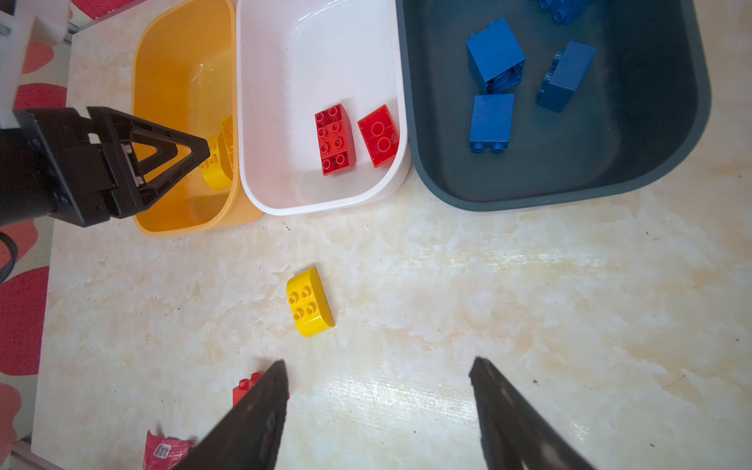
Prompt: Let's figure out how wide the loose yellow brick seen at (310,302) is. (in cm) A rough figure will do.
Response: 4

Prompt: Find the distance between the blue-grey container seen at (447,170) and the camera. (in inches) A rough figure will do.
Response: 10

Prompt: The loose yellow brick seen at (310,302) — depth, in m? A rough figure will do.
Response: 0.27

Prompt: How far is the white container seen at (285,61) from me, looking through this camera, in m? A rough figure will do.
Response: 0.31

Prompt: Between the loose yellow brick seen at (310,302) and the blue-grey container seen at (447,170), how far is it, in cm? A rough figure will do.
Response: 18

